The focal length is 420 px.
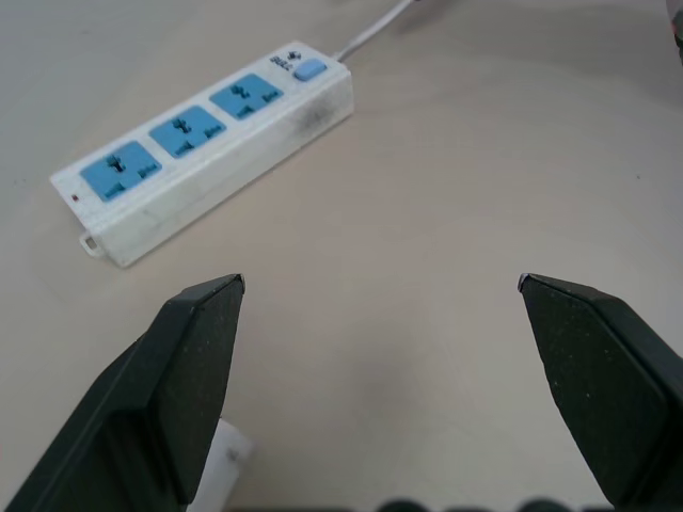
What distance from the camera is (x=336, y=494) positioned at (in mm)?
149

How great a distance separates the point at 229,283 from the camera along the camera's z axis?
9.5cm

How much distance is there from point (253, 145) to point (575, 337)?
0.614 feet

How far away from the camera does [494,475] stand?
0.146 meters

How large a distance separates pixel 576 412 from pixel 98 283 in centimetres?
21.2

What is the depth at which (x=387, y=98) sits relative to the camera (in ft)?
0.906

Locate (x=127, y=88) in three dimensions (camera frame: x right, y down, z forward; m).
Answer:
(-0.150, -0.119, 0.292)

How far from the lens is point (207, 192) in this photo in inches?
8.67

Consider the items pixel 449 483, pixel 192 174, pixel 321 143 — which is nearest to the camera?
pixel 449 483

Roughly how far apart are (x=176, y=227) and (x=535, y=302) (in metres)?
0.181

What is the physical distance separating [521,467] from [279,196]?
0.566 feet

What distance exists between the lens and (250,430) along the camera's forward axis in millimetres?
159

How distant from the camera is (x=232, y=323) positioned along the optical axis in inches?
3.75

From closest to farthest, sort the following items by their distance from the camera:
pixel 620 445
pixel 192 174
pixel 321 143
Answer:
1. pixel 620 445
2. pixel 192 174
3. pixel 321 143

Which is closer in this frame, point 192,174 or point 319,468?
point 319,468

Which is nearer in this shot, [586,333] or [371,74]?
[586,333]

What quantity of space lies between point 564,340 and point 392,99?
22.8 cm

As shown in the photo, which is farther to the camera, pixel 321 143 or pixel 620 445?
pixel 321 143

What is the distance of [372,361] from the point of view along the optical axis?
17.6cm

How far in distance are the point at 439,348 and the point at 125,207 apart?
15.5cm

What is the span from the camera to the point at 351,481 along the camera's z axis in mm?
152

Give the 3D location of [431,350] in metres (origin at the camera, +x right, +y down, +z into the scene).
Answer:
(0.038, 0.039, 0.178)

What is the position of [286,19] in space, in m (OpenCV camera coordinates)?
(-0.043, -0.187, 0.327)
